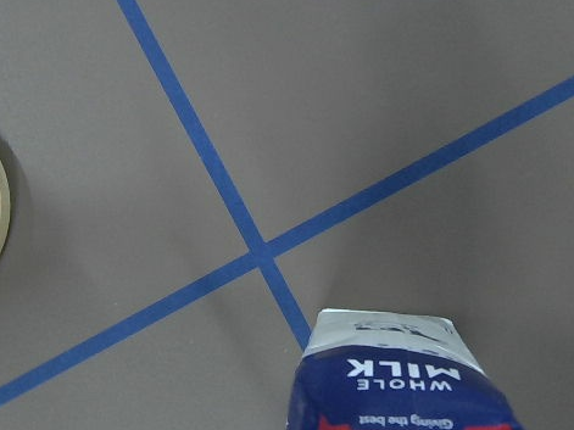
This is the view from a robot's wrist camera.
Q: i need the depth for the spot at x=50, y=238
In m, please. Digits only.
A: 0.336
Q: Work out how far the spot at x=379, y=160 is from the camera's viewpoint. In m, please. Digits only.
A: 0.314
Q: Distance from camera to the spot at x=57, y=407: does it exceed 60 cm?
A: No
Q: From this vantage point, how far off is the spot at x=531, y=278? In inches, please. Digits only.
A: 12.0
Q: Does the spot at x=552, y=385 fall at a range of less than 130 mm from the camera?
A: No
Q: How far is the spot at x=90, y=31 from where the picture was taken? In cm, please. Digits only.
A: 33.4
